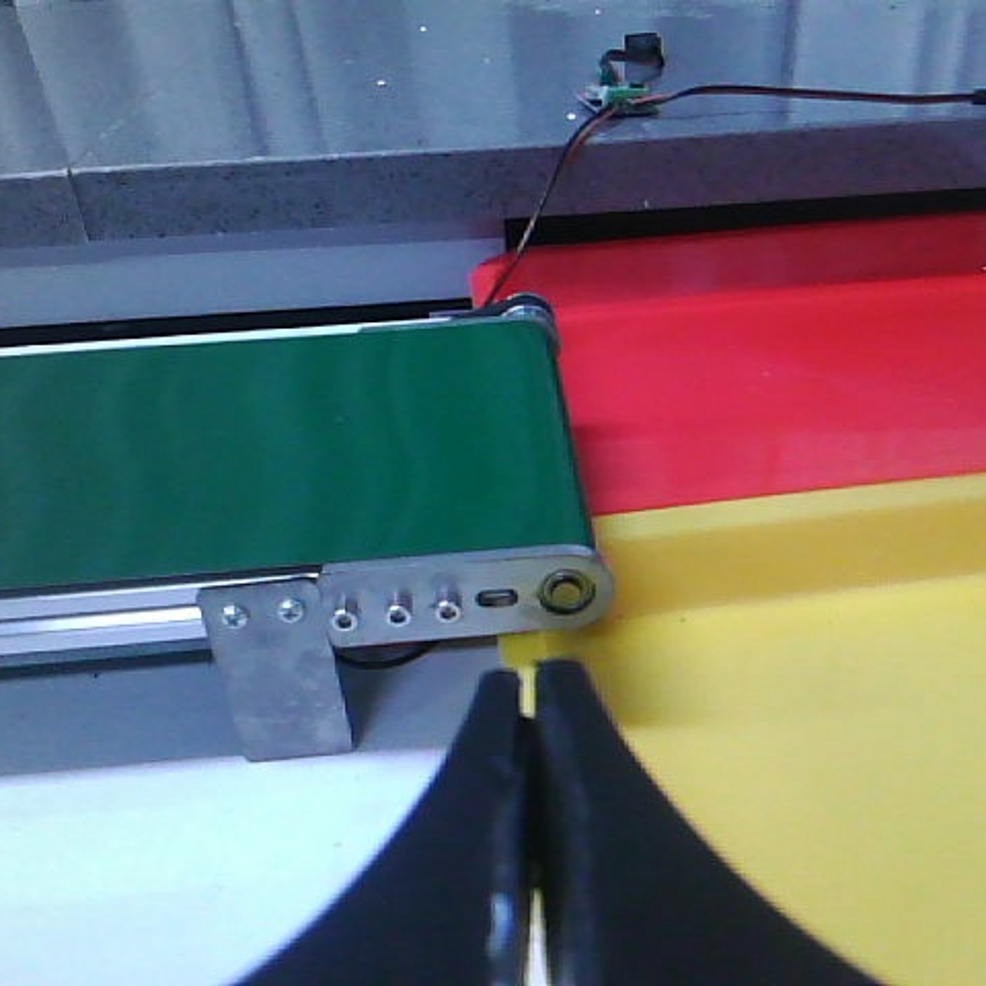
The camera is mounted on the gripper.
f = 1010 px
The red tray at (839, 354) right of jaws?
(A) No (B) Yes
B
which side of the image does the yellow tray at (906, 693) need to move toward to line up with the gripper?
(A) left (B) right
A
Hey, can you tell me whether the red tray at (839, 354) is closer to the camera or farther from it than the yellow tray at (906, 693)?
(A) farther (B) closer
A
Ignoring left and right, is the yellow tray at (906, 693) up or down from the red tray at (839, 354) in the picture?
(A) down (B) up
A
